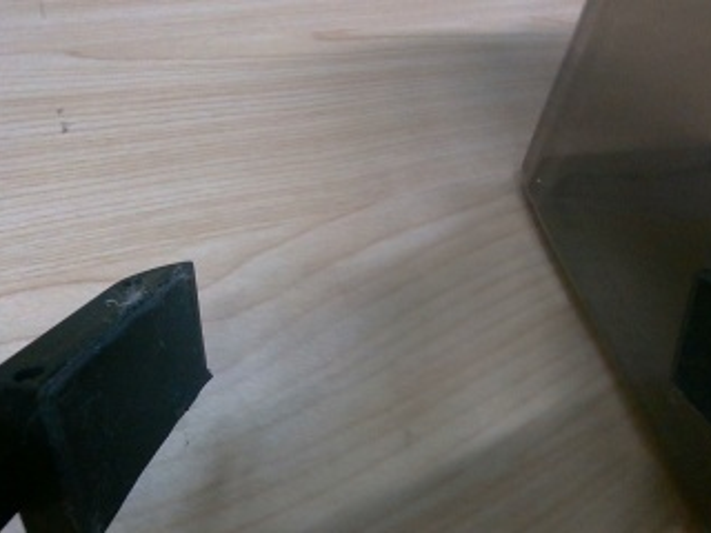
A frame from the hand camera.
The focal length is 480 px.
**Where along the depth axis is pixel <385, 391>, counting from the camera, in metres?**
approx. 0.122 m

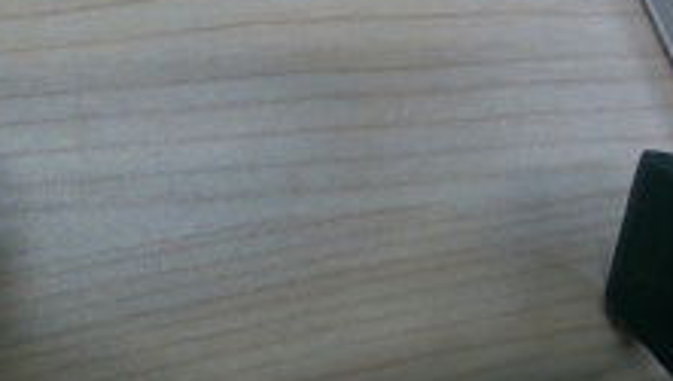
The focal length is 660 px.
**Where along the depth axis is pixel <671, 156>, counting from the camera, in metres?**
approx. 0.086 m

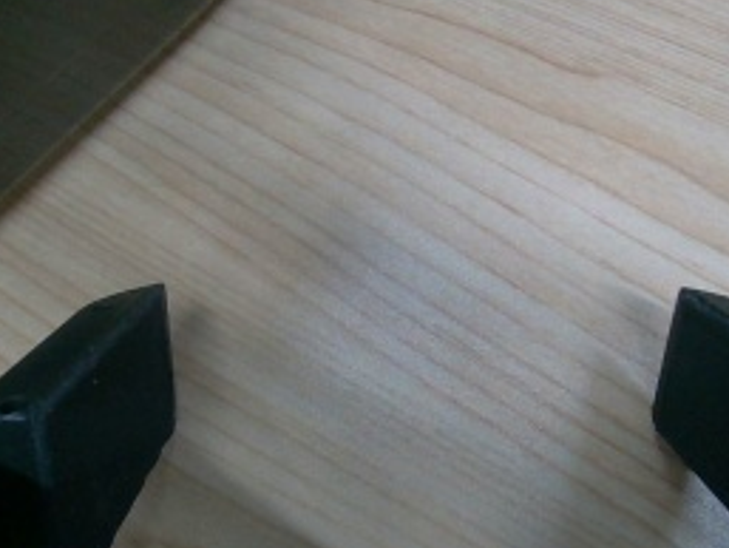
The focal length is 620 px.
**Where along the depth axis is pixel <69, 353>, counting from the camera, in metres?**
approx. 0.069 m

